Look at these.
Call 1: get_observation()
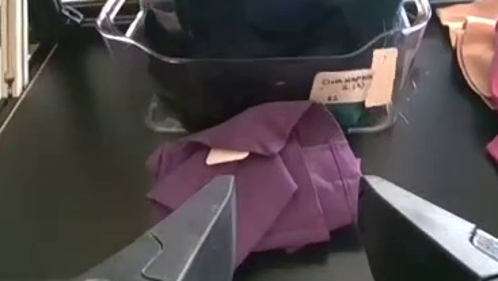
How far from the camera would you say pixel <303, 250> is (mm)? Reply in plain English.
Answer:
The camera is 295 millimetres from pixel <303, 250>.
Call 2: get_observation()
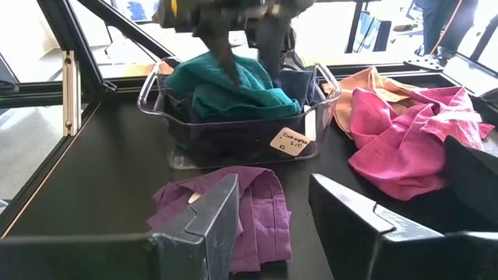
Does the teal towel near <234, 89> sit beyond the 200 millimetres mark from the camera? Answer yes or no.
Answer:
Yes.
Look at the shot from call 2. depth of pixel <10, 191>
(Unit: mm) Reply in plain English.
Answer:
331 millimetres, roughly.
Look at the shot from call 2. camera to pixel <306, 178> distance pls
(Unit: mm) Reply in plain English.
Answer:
The depth is 340 millimetres.
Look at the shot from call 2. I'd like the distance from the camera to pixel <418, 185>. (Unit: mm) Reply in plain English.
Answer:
293 millimetres, roughly.
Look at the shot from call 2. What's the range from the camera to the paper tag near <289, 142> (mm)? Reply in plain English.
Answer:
The camera is 331 millimetres from the paper tag near <289, 142>.
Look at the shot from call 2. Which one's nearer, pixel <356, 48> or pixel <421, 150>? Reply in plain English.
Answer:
It looks like pixel <421, 150> is nearer.
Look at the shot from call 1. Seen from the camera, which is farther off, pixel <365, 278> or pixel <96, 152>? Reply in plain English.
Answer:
Pixel <96, 152> is further.
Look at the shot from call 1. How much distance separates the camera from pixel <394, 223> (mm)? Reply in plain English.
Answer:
I'd say 84 millimetres.
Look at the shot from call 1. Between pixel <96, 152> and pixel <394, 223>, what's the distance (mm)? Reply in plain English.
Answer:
Around 334 millimetres, point to point.
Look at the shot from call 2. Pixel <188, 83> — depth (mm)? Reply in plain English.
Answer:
I'd say 327 millimetres.
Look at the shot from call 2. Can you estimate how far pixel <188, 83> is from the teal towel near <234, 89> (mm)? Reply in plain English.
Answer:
Around 71 millimetres, point to point.
